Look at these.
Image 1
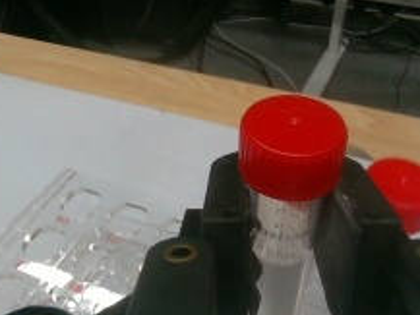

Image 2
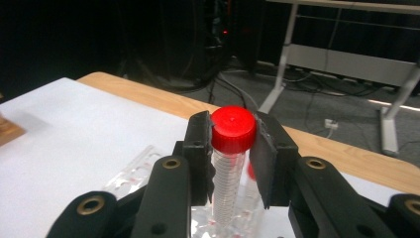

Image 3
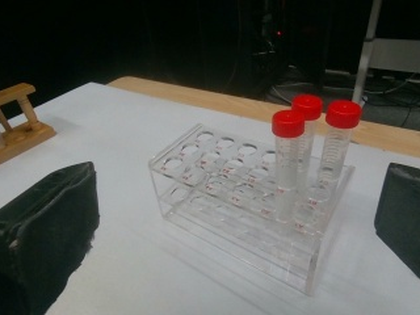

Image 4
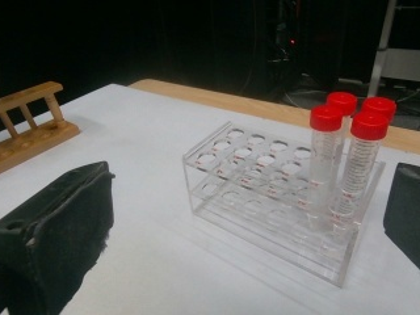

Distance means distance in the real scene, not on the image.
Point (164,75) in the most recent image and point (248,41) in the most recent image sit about 0.523 m from each other.
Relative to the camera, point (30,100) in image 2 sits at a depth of 0.484 m.
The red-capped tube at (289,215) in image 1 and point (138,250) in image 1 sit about 0.108 m from each other.
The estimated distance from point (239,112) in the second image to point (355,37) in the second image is 1.877 m.
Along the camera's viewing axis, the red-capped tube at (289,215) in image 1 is 0.074 m out.
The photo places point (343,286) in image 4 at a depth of 0.219 m.
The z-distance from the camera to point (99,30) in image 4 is 1.329 m.
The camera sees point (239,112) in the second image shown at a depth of 0.088 m.
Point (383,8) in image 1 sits 1.885 m from the camera.
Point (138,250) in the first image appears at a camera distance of 0.170 m.
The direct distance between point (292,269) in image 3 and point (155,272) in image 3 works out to 0.116 m.
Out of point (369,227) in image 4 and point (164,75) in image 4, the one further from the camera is point (164,75) in image 4.
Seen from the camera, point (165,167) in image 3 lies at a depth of 0.259 m.
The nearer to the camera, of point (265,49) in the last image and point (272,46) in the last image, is point (265,49) in the last image.
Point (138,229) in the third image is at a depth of 0.288 m.
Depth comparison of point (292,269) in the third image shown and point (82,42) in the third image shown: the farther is point (82,42) in the third image shown.
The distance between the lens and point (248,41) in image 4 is 1.496 m.
